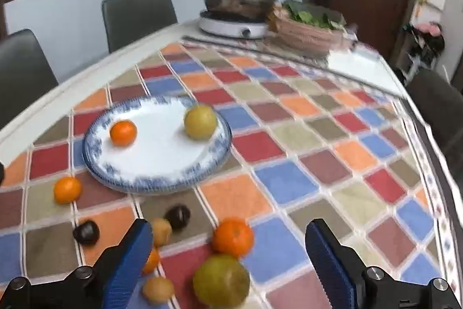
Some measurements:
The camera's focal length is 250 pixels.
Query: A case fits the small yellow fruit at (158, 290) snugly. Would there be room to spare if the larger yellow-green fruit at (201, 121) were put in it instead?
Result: no
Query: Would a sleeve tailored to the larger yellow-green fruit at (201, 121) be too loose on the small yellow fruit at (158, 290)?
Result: yes
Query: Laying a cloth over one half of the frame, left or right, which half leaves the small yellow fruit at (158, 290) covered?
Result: left
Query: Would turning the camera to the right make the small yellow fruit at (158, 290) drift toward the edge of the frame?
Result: yes
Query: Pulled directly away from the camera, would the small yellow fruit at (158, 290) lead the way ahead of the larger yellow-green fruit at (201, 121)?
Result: no
